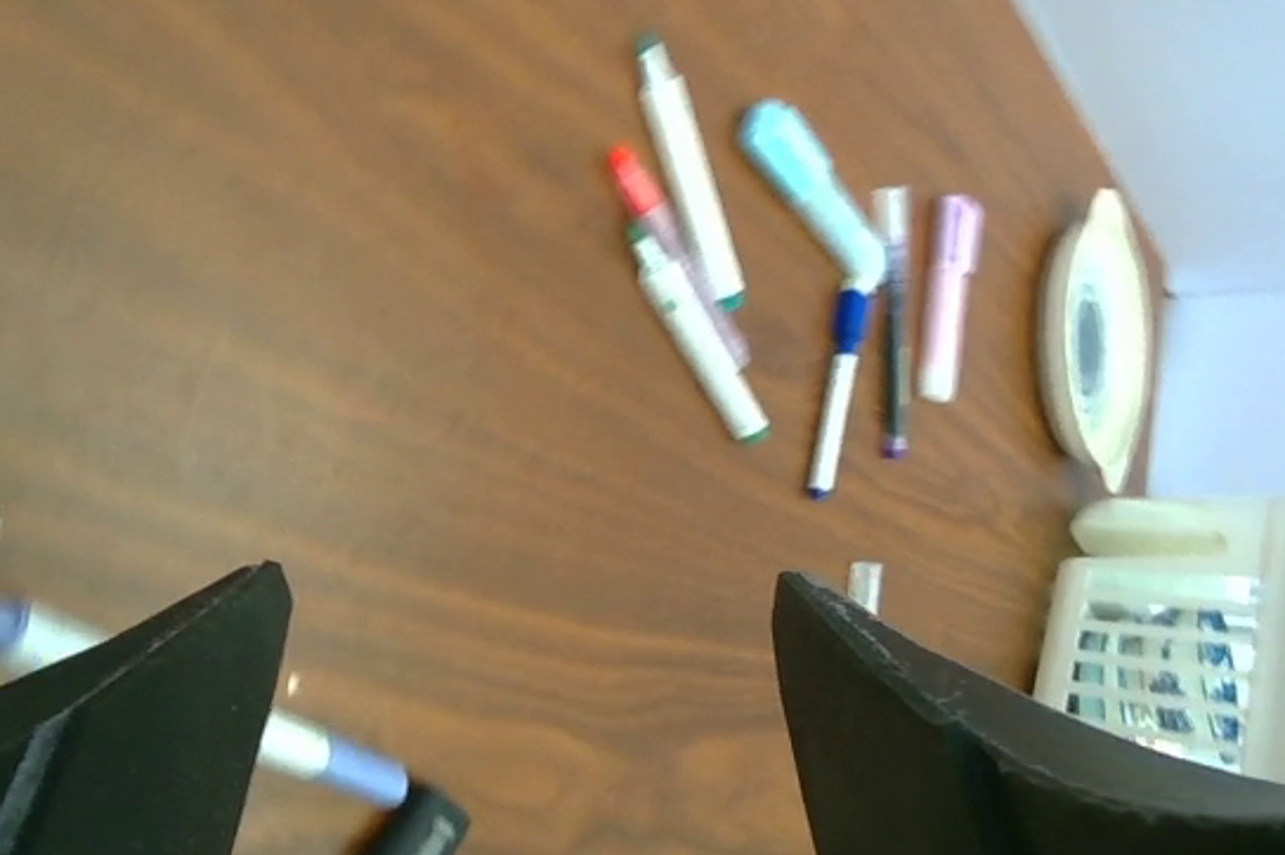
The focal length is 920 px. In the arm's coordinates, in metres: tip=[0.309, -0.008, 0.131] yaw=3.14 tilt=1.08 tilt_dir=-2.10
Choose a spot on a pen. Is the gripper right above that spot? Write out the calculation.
Pen: at (664, 93)
Going straight down, the gripper lands at: (217, 534)
Error right in the image: about 0.165 m
Error up in the image: about 0.158 m
Image right, in the arm's axes = (cos(yaw), sin(yaw)) = (cos(3.14), sin(3.14)) = (-1.000, 0.002)
Image up, in the arm's axes = (-sin(yaw), cos(yaw)) = (-0.002, -1.000)
Move = error right * image right + error up * image up = 0.165 * (-1.000, 0.002) + 0.158 * (-0.002, -1.000) = (-0.165, -0.158) m
New position = tip + move = (0.309, -0.008) + (-0.165, -0.158) = (0.144, -0.166) m
Distance to move = sqrt((-0.165)^2 + (-0.158)^2) = 0.228 m
Lined up (within 0.02 m)? 0.228 >= 0.02, so no
